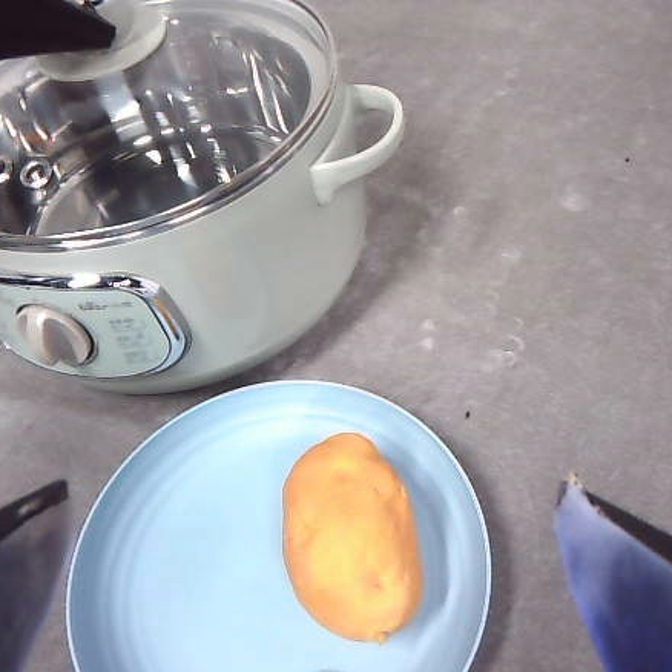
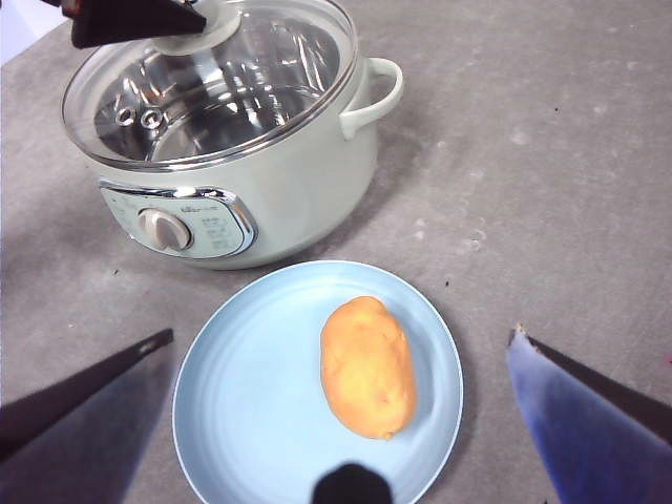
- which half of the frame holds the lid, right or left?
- left
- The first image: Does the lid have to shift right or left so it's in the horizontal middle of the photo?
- right
